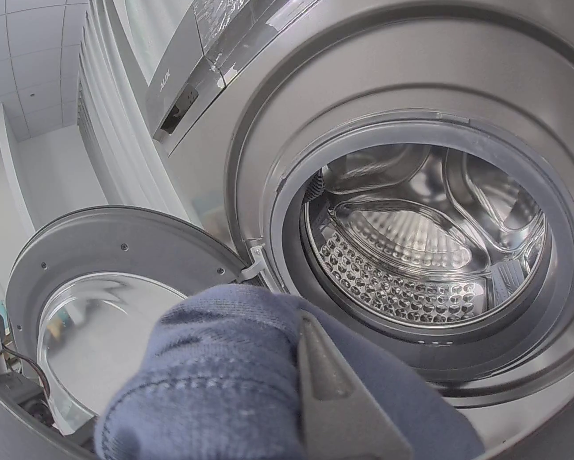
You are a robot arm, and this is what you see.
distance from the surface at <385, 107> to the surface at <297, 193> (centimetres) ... 11.9
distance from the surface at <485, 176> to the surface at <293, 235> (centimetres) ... 37.2
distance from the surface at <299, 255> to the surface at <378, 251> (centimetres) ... 27.8
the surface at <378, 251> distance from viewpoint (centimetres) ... 52.7
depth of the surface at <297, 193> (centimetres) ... 23.2
